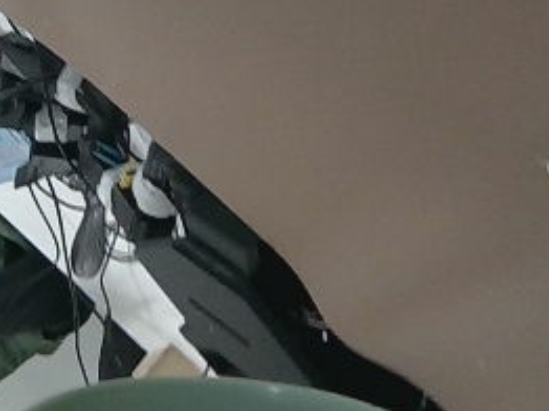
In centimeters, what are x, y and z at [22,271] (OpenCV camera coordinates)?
(-35.5, 9.5, 135.4)

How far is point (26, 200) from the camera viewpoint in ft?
3.650

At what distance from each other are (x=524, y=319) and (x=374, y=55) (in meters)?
0.155

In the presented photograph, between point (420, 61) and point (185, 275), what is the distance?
0.287 meters

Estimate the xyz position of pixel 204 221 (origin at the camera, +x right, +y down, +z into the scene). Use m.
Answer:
(-0.042, 0.009, 0.584)

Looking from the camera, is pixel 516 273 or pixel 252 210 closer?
pixel 516 273

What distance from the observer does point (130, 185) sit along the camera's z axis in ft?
2.366

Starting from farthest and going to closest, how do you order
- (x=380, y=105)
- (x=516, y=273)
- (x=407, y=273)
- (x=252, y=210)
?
(x=252, y=210), (x=407, y=273), (x=516, y=273), (x=380, y=105)

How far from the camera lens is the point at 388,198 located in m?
0.463

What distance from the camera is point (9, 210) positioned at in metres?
1.196

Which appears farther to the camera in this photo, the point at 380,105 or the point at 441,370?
the point at 441,370

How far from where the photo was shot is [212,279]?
599 mm

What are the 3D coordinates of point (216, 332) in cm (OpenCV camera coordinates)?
(-3.9, 8.4, 65.6)

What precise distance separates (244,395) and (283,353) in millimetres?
376

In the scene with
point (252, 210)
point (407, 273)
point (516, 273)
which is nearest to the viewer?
point (516, 273)

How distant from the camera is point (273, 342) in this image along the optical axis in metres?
0.601

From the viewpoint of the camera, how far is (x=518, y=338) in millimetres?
488

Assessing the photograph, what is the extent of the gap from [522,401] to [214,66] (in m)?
0.234

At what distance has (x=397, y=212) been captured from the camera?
46.8cm

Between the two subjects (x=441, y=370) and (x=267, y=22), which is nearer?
(x=267, y=22)

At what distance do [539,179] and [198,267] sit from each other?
0.849 ft

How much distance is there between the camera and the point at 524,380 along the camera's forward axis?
0.513 m

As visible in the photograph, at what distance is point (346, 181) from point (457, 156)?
0.074m
